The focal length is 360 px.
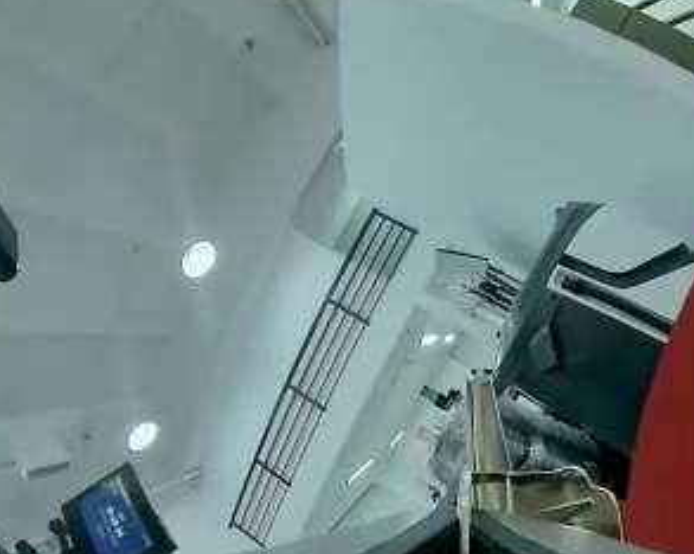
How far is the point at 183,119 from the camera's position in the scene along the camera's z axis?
16.949ft

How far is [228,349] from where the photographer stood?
7.183m

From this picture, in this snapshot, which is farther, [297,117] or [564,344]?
[297,117]

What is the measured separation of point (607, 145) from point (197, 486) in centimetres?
911.5

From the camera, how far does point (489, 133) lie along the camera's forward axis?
4.649 ft

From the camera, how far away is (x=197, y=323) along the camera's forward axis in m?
6.672

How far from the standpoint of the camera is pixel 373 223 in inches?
233.27

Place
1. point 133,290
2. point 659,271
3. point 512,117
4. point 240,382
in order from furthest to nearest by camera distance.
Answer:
point 240,382
point 133,290
point 512,117
point 659,271

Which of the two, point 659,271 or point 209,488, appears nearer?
point 659,271

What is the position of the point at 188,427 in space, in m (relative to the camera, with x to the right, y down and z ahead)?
(-3.426, 2.950, 7.200)

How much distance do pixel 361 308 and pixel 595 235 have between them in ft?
16.767

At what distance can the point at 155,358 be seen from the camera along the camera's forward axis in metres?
6.228

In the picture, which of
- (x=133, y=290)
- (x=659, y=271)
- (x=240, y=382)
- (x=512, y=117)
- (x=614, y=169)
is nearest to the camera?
(x=659, y=271)

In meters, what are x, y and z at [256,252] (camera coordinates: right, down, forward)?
(-1.652, -0.463, 6.900)

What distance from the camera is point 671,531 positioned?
9.76 inches

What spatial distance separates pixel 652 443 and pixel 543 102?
3.612 ft

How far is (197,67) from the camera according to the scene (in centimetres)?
494.4

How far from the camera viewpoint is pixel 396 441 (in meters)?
6.059

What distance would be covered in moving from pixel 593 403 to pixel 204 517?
8.915 meters

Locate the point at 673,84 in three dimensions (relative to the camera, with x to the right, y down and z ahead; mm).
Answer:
(788, -559, 640)

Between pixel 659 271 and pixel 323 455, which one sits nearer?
pixel 659 271

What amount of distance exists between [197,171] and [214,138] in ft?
1.811

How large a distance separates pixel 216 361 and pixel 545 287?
7.195m
